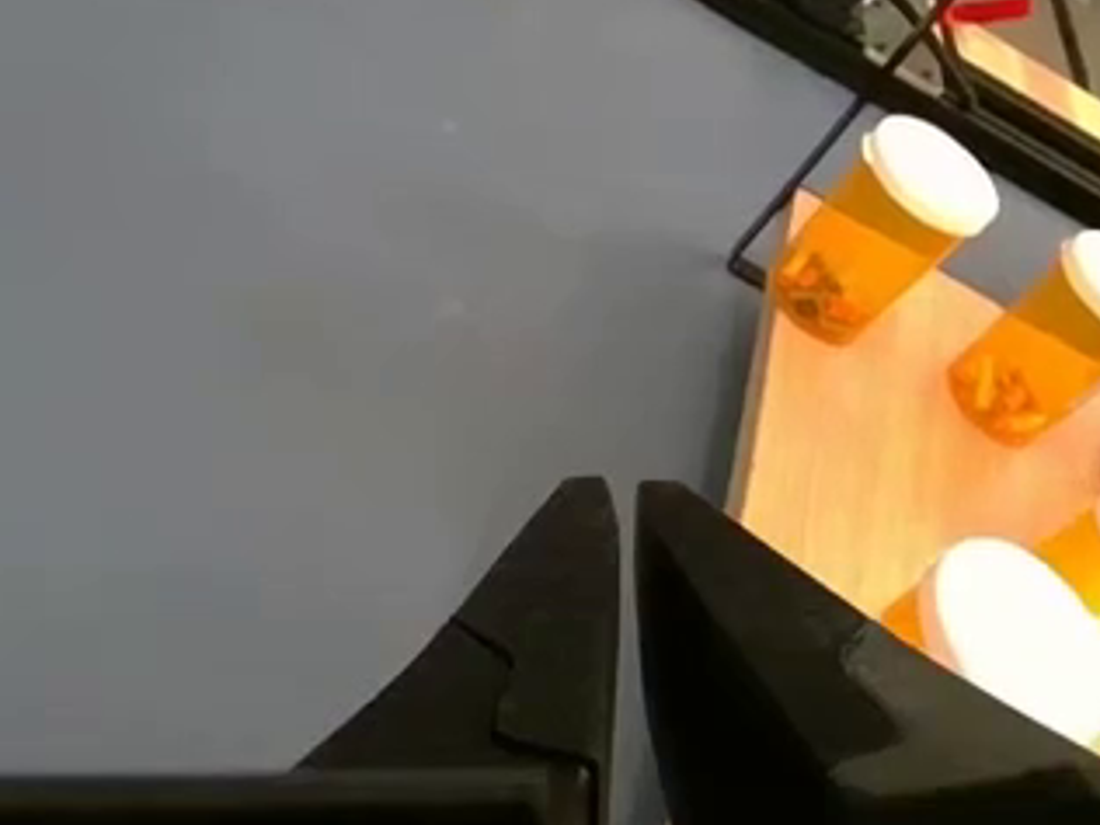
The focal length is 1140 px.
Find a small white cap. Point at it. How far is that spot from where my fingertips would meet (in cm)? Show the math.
Where the fingertips would meet: at (654, 547), depth ≈ 10.9 cm
Small white cap: at (920, 161), depth ≈ 34.7 cm
Forward = object depth - fingertip depth = 34.7 - 10.9 = 23.8 cm
Right of the fingertips ≈ 10.4 cm
Down from the fingertips ≈ -7.7 cm
Total distance = sqrt(forward^2 + right^2 + down^2) = sqrt(23.8^2 + 10.4^2 + (-7.7)^2) = 27.1 cm
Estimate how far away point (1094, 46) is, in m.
3.090
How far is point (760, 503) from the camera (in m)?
0.321
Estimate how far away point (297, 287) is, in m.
0.355
